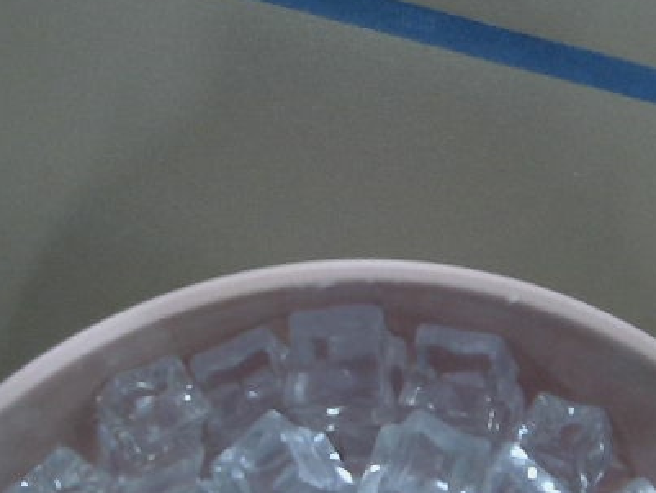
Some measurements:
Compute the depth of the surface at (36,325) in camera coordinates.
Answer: 221 millimeters
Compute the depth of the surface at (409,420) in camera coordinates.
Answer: 171 millimeters
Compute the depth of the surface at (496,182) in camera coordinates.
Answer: 226 millimeters
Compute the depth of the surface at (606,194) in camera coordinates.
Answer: 228 millimeters
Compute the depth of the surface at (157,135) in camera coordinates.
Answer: 220 millimeters
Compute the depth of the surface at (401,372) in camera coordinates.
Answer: 179 millimeters
